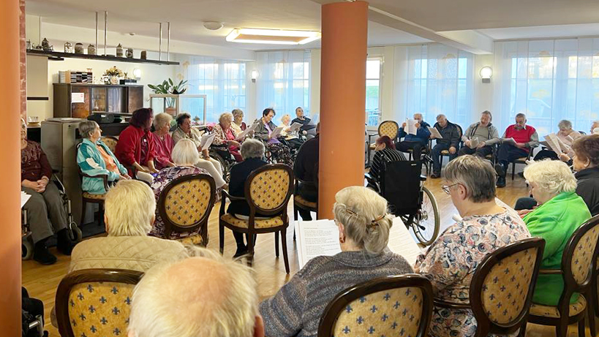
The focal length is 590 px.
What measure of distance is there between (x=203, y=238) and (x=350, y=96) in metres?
1.63

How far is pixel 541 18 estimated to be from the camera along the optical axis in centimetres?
628

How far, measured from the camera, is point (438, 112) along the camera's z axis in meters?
11.8

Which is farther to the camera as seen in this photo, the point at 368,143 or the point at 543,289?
the point at 368,143

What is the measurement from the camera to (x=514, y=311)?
2.47 metres

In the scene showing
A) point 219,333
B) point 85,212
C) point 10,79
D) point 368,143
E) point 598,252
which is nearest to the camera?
point 219,333

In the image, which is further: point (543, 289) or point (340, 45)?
point (340, 45)

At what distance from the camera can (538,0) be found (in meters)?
5.04

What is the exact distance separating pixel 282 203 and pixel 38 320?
101 inches

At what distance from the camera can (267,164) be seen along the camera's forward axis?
15.3ft

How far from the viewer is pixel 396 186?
5335 millimetres

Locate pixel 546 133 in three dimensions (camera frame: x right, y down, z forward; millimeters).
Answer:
(4552, -647, 10846)

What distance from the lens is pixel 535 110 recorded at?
36.0ft

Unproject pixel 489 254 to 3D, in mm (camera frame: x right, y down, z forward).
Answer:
(728, 328, 2256)

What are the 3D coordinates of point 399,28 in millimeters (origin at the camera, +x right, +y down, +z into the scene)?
(1220, -1701, 7146)

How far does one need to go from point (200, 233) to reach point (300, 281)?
2.46 metres

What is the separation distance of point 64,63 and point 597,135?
11.0m

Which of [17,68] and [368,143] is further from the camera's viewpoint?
[368,143]

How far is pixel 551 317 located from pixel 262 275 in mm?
2280

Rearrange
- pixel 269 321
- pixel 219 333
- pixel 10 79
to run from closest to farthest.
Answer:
pixel 219 333
pixel 10 79
pixel 269 321

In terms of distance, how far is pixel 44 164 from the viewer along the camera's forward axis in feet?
16.3

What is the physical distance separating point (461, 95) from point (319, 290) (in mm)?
10240

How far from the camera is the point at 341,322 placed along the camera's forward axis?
1.93 metres
